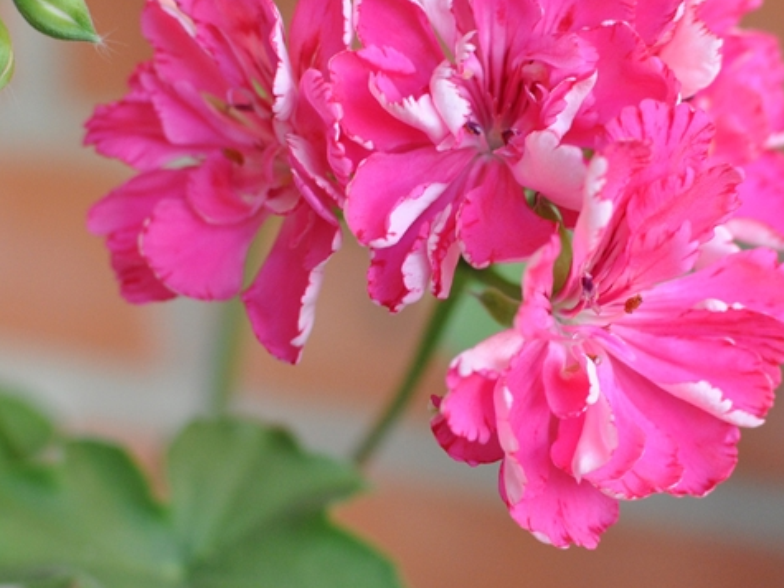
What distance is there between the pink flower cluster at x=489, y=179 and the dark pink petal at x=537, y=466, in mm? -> 39
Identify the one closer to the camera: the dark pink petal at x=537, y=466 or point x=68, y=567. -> dark pink petal at x=537, y=466
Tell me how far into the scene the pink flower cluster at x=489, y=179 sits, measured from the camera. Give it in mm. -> 239
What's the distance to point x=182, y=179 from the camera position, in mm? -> 265
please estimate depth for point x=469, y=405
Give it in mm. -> 228
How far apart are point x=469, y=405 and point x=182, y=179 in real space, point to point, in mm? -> 62
